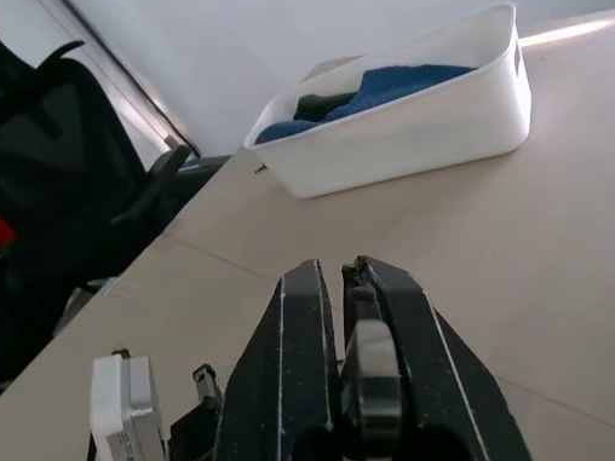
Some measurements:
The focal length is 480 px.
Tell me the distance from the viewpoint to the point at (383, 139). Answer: 0.424 metres.
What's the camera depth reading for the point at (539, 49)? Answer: 0.507 metres.
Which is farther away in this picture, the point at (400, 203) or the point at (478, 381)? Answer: The point at (400, 203).
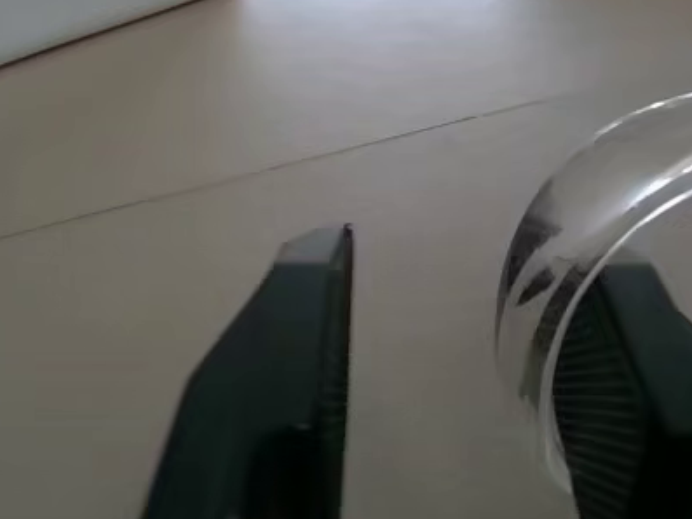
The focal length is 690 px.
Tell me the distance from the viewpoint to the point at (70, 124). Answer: 0.264 metres.
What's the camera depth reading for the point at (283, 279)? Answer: 0.084 metres.
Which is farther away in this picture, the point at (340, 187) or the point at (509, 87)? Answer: The point at (509, 87).
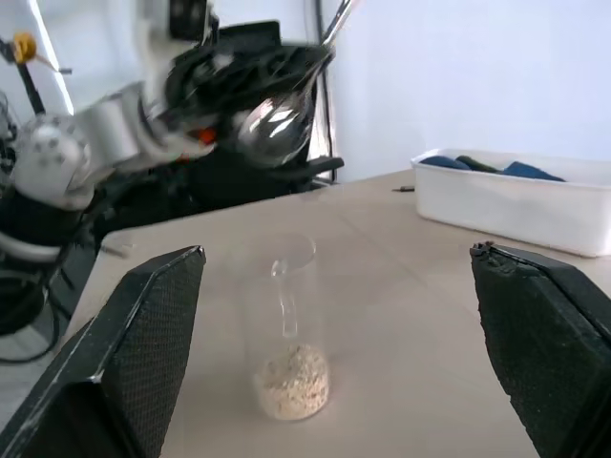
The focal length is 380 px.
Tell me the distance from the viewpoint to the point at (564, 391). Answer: 0.063 metres.
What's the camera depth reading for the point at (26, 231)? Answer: 0.284 metres.
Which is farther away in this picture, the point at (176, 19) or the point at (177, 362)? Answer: The point at (176, 19).
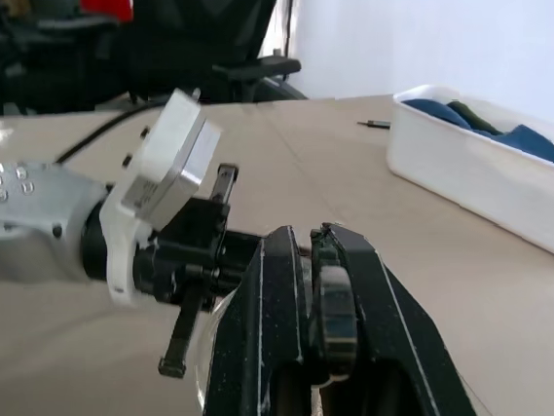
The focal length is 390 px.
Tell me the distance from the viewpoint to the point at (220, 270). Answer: 0.197 metres.
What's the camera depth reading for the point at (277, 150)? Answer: 0.512 metres.
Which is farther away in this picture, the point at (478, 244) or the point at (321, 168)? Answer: The point at (321, 168).
